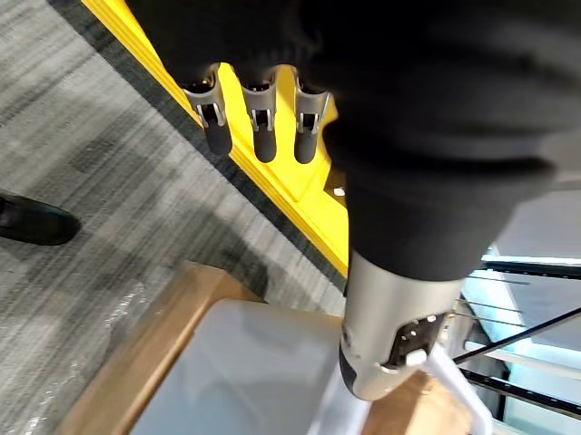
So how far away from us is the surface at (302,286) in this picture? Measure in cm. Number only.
70.5

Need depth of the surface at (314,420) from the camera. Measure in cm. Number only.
22.8

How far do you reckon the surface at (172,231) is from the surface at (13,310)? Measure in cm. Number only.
24.2

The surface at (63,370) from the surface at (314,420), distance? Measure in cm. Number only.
41.1

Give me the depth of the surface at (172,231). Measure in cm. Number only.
51.4

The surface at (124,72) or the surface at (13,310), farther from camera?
surface at (124,72)

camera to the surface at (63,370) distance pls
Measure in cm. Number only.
40.6

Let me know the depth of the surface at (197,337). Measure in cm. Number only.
44.0

